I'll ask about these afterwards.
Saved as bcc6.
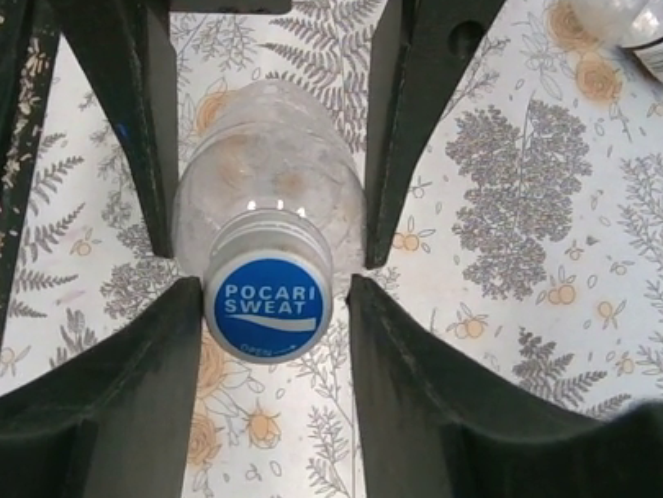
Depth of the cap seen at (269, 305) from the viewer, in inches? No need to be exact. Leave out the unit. 6
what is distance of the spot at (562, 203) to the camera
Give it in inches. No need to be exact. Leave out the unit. 16
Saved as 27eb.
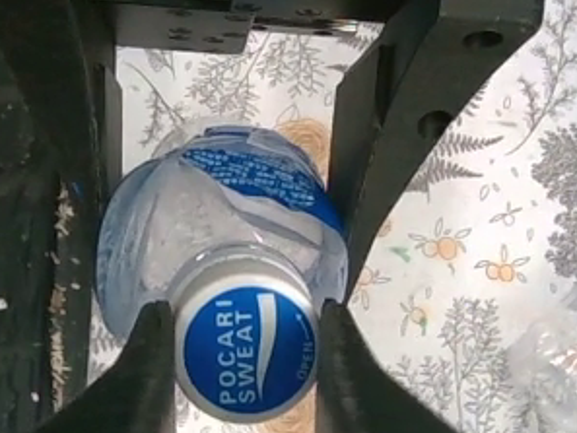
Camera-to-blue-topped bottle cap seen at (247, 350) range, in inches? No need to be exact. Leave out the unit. 5
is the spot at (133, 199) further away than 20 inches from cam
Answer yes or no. No.
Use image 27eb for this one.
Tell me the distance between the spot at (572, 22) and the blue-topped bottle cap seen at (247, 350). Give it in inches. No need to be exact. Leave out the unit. 17
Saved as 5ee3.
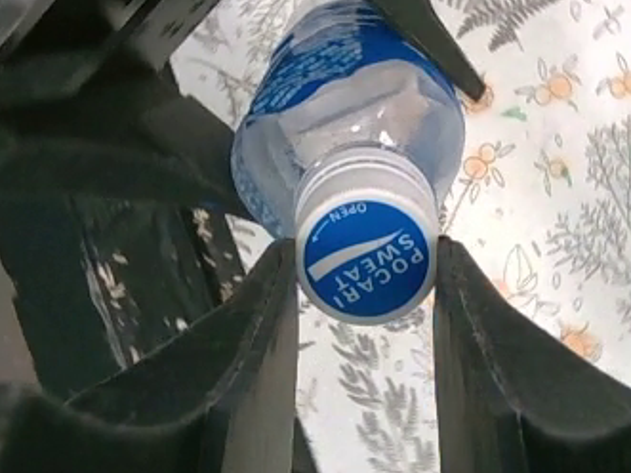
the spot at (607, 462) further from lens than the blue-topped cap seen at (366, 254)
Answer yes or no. No.
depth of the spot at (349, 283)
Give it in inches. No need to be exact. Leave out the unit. 6
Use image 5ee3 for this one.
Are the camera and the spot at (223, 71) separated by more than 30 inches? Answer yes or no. No.
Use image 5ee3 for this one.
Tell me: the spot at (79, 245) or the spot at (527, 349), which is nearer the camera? spot at (527, 349)
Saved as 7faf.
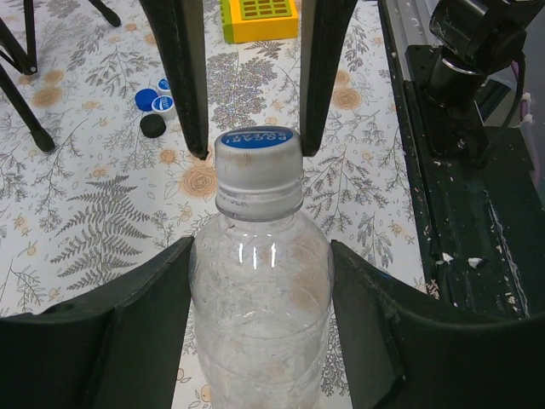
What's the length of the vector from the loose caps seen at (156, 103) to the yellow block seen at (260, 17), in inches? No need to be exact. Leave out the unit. 8
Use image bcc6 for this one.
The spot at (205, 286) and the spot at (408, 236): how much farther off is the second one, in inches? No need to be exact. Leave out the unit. 10
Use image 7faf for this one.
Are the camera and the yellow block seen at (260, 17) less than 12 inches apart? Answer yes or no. No.
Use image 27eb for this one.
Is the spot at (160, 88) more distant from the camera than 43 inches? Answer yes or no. No.
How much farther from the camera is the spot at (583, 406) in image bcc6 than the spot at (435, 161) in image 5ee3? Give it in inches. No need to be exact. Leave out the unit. 8
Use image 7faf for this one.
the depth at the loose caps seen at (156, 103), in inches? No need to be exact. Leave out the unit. 17
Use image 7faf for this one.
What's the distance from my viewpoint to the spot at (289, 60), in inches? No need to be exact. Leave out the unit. 19
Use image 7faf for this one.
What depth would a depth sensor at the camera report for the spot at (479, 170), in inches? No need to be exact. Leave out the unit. 15
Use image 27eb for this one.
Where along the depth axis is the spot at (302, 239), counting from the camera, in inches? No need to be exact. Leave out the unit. 7
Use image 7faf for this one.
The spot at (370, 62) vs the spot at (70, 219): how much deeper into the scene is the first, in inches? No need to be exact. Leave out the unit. 5
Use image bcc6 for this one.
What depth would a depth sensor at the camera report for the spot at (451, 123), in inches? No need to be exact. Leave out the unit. 16
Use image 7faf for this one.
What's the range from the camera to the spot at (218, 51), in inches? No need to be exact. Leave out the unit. 19
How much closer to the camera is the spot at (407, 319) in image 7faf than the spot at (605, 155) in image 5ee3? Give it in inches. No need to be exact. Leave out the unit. 12
